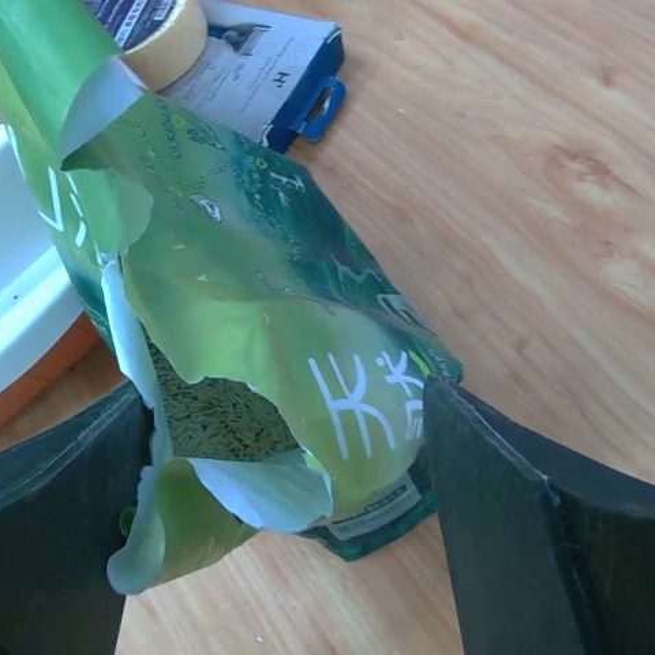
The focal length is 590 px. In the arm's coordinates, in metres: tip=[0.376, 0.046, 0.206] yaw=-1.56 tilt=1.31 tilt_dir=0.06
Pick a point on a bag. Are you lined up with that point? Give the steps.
Bag: pixel (277, 351)
Where the gripper would land if lowered vertically: (266, 395)
Offset right in the image: about 0.005 m
Offset up in the image: about 0.007 m
Image right, in the arm's axes = (cos(yaw), sin(yaw)) = (cos(-1.56), sin(-1.56)) = (0.011, -1.000)
Image up, in the arm's axes = (-sin(yaw), cos(yaw)) = (1.000, 0.011)
Move = offset right * image right + offset up * image up = 0.005 * (0.011, -1.000) + 0.007 * (1.000, 0.011) = (0.007, -0.005) m
Target = tip + move = (0.376, 0.046) + (0.007, -0.005) = (0.383, 0.041) m
Distance to move = sqrt(0.007^2 + (-0.005)^2) = 0.009 m
Lined up (within 0.02 m)? 0.009 < 0.02, so yes
